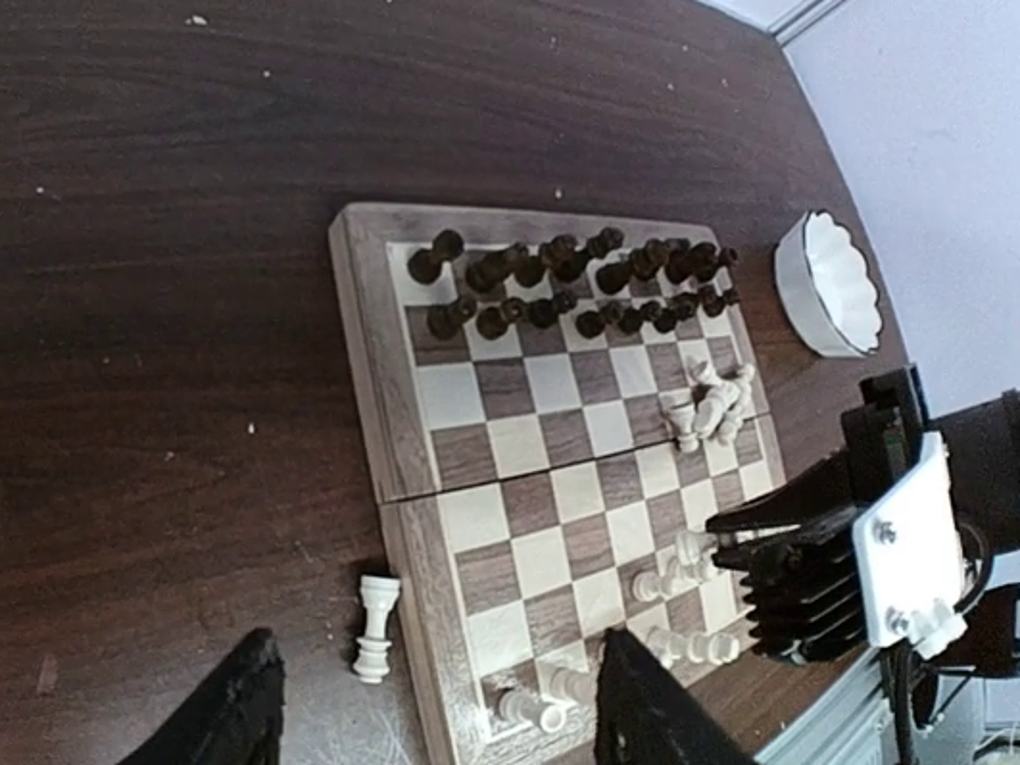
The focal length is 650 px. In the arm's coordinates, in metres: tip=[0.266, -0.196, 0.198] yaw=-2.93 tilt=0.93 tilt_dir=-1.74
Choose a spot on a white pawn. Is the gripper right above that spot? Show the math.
White pawn: pixel (519, 704)
Spot straight below the gripper: (242, 610)
Error right in the picture ≈ 0.116 m
Error up in the picture ≈ -0.040 m
Picture right, in the arm's axes = (cos(yaw), sin(yaw)) = (cos(-2.93), sin(-2.93)) = (-0.978, -0.210)
Picture up, in the arm's axes = (-sin(yaw), cos(yaw)) = (0.210, -0.978)
Move = error right · picture right + error up · picture up = 0.116 · (-0.978, -0.210) + (-0.040) · (0.210, -0.978) = (-0.122, 0.015) m
New position = tip + move = (0.266, -0.196) + (-0.122, 0.015) = (0.144, -0.181) m
Distance to move = √((-0.122)² + 0.015²) = 0.123 m
Lined up (within 0.02 m)? 0.123 ≥ 0.02, so no
